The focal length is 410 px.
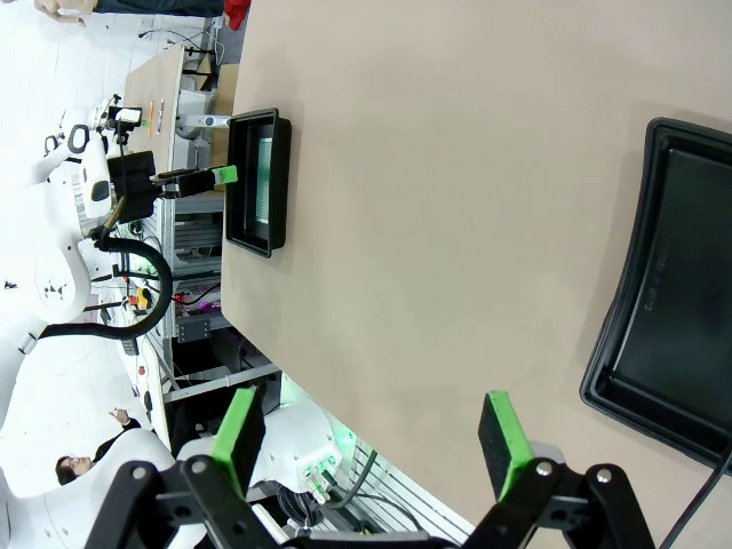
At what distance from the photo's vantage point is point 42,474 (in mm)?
2490

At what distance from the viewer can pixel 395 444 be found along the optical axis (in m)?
0.427

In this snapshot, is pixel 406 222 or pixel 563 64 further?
pixel 406 222

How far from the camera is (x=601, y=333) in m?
0.231

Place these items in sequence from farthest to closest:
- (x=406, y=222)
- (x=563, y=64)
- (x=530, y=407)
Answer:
(x=406, y=222) > (x=530, y=407) > (x=563, y=64)

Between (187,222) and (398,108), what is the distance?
195.0 cm

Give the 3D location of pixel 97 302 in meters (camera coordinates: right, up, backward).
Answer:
(-1.672, -0.111, -2.164)

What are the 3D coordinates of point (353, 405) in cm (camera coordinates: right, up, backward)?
(-1.5, -14.3, -47.1)

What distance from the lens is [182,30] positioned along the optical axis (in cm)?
252.5

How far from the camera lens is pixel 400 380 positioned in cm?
41.0

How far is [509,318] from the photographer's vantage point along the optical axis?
313mm

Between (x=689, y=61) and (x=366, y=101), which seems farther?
(x=366, y=101)

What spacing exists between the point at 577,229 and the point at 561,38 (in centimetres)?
14.5

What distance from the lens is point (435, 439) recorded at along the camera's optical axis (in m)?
0.385

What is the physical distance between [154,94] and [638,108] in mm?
1767

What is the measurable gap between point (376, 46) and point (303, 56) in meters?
0.132

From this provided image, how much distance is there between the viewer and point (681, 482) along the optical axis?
0.211 metres
